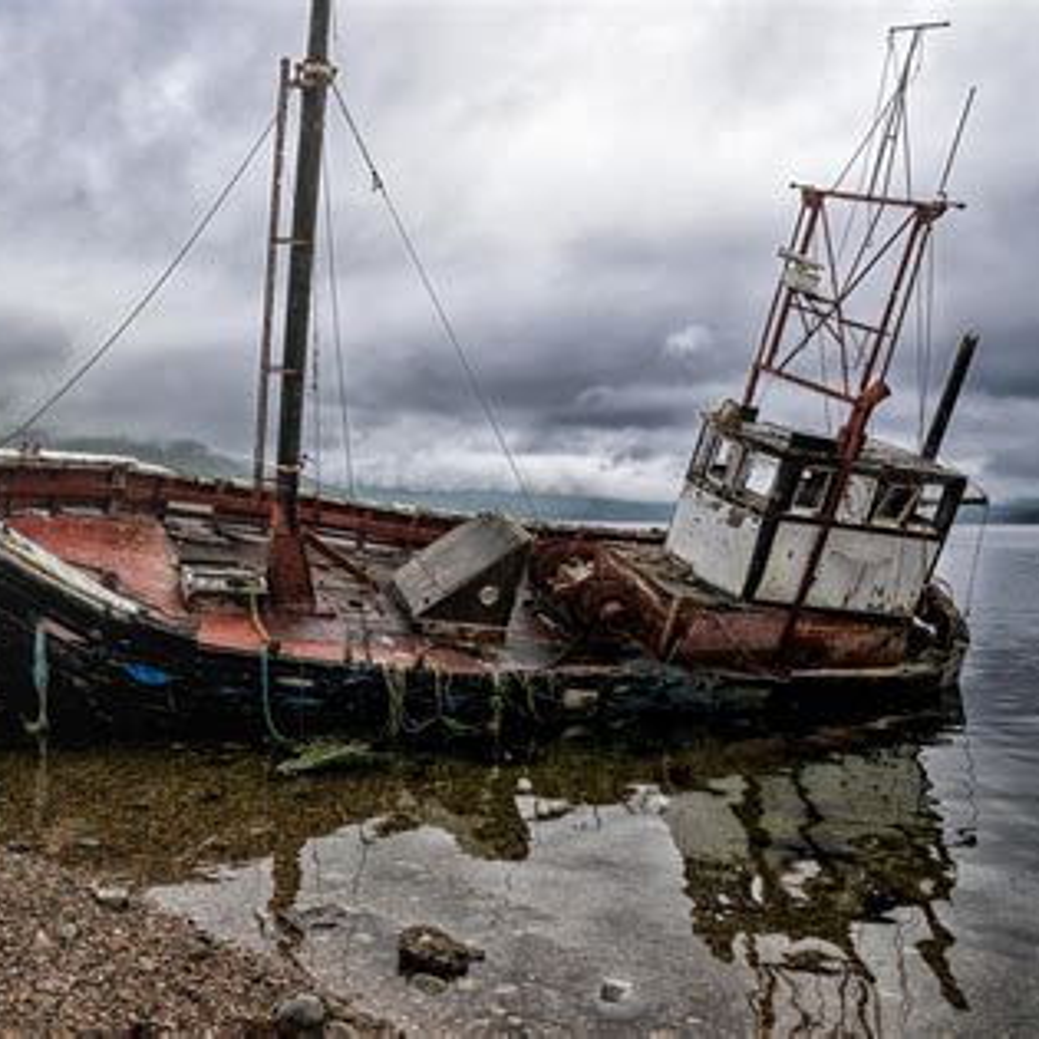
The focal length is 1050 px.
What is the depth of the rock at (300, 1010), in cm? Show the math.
Edges: (274, 1013), (328, 1013)
Physical span ≈ 36.8 cm
Span in pixels = 328 − 274 = 54 px
Distance = focal length × physical span / span in pixels = 1050 × 36.8 / 54 = 715.6 cm
